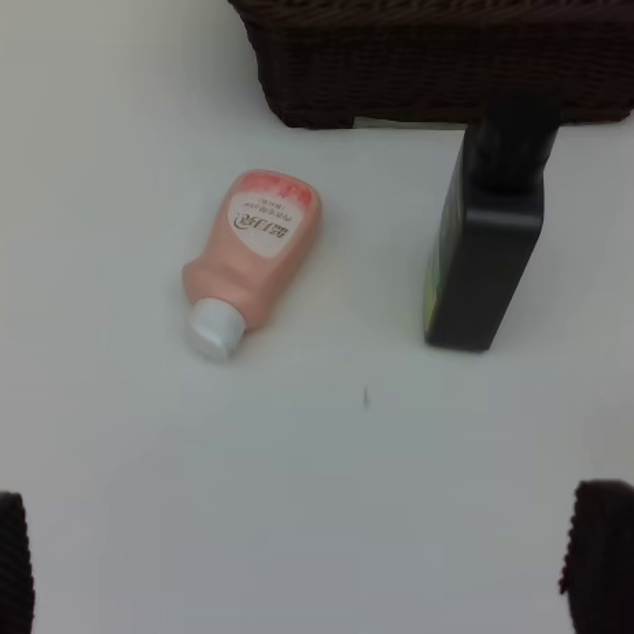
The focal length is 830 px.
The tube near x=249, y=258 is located 30.9 cm from the end effector's fingertips.
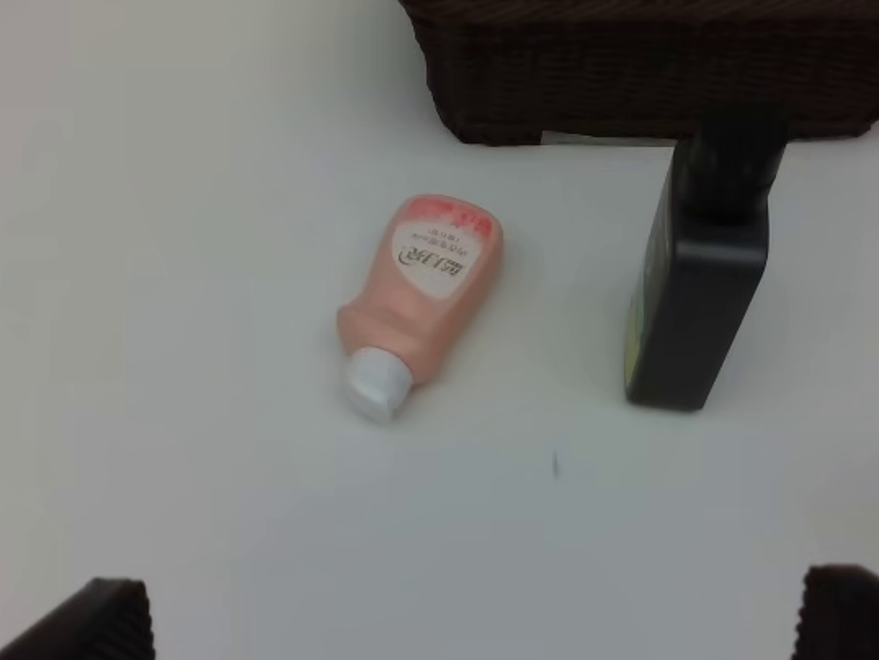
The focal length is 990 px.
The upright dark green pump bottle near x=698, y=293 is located 25.8 cm from the end effector's fingertips.
